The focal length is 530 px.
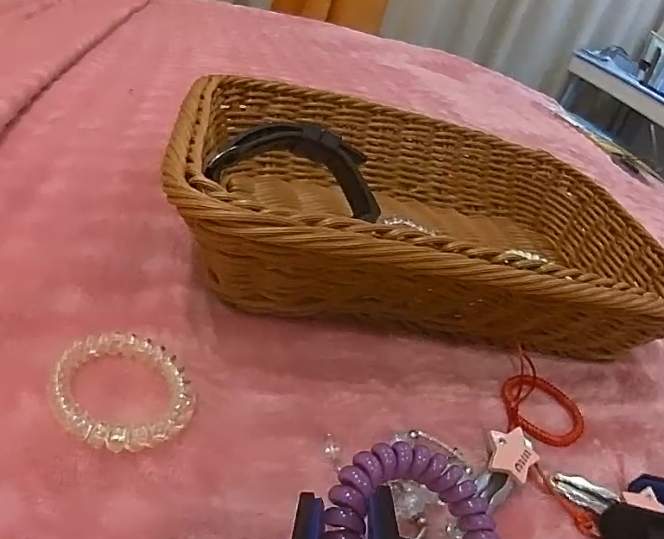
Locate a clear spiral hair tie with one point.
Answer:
(121, 392)

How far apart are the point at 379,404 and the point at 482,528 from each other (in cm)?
8.1

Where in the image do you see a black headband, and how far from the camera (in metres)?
(296,147), 0.224 metres

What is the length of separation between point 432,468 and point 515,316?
0.412ft

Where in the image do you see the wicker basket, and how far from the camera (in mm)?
[434, 287], 208 mm

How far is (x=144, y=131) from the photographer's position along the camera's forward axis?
358mm

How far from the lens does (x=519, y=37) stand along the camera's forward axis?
198.2 centimetres

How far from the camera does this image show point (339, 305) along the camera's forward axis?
0.721ft

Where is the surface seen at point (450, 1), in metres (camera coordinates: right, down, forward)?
(0.442, -1.077, 1.871)

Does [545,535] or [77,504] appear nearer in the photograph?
[77,504]

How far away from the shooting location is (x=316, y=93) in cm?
32.6

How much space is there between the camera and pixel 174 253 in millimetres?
242

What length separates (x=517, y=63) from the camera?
2.047 m

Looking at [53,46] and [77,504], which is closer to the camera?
[77,504]

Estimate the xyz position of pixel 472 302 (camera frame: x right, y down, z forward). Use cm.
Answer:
(5.9, 1.3, 22.0)

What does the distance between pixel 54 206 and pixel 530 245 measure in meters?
0.296

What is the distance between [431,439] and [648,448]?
0.127 metres

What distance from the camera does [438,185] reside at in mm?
357

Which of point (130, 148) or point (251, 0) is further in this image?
point (251, 0)

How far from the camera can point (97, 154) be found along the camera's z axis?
0.310 m
